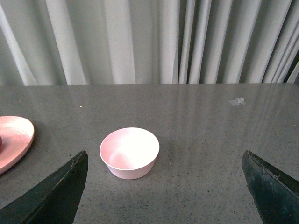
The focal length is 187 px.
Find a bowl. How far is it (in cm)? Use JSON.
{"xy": [129, 152], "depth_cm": 42.7}
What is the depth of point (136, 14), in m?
0.59
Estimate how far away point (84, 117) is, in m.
0.55
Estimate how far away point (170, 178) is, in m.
0.37
